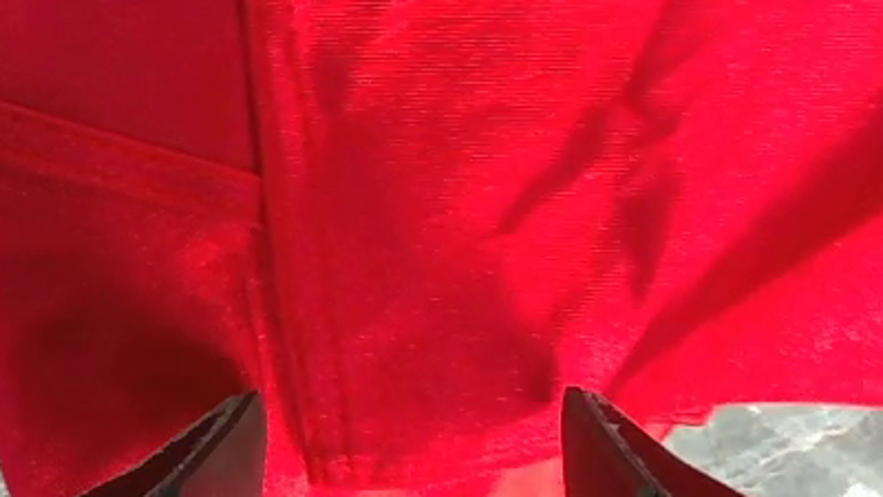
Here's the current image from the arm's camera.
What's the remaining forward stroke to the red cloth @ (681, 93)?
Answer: Roughly 51 mm.
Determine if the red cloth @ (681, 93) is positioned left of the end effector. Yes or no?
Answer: No.
